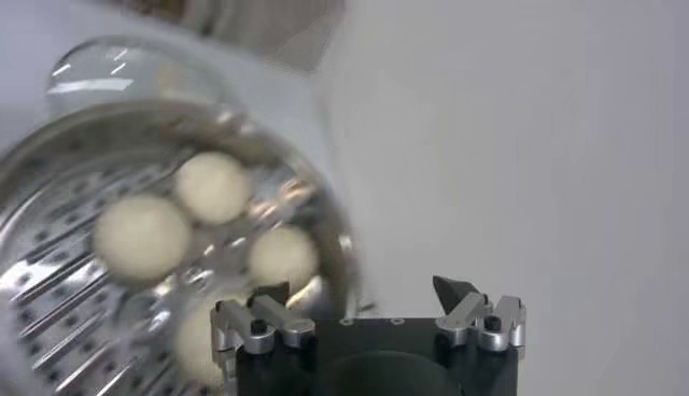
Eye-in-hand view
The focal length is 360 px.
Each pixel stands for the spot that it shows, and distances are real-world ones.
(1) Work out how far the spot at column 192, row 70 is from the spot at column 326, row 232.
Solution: approx. 0.47 metres
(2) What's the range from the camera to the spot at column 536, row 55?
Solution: approx. 0.47 metres
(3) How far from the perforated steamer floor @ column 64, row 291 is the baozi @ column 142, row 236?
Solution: approx. 0.07 metres
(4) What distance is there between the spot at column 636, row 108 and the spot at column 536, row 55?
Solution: approx. 0.14 metres
